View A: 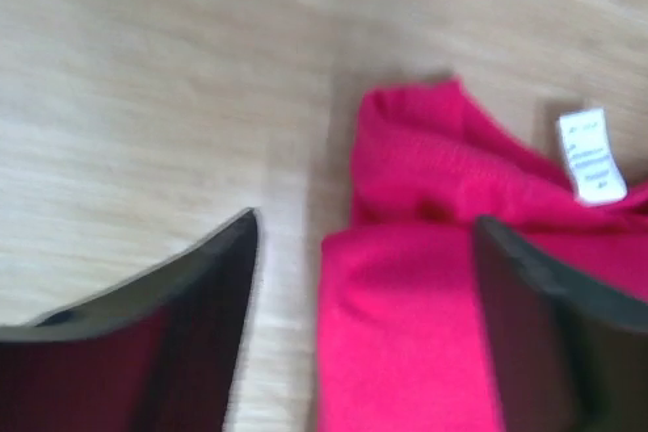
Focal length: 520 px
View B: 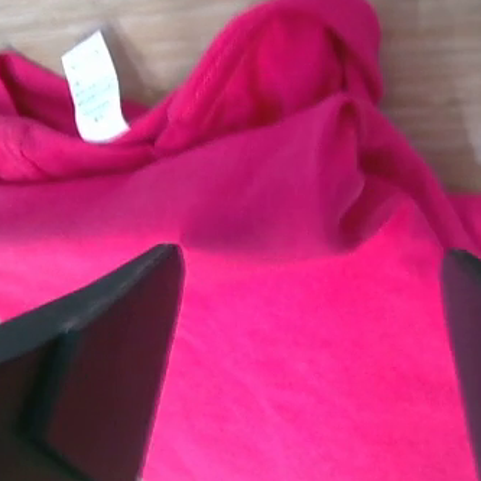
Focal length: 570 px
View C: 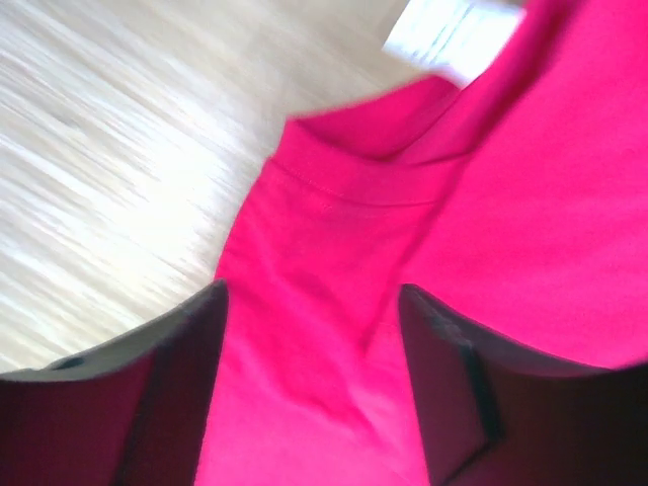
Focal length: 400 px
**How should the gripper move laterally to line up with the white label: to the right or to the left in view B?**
Left.

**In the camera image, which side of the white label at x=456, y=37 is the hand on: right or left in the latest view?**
Left.

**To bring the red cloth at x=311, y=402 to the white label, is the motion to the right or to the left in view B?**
Left.

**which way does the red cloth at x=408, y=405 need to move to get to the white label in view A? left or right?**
Right.

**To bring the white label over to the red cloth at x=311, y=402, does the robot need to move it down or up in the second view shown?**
Down.

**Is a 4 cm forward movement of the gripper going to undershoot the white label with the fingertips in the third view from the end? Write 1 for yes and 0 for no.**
1

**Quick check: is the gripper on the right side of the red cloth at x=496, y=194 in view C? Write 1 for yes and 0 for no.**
0

